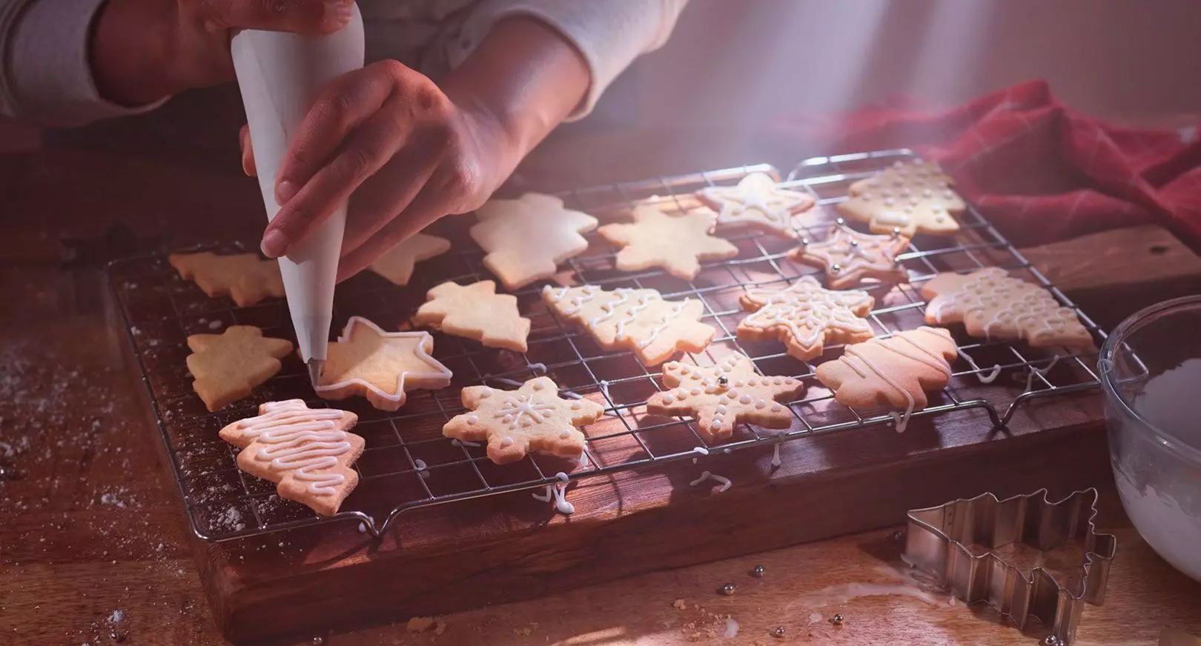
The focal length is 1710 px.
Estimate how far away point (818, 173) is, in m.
0.963
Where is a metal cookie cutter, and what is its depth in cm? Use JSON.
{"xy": [1004, 578], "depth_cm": 68.8}
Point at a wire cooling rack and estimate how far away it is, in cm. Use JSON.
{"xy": [563, 359], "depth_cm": 78.2}
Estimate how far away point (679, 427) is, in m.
0.738
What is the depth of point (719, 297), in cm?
83.7
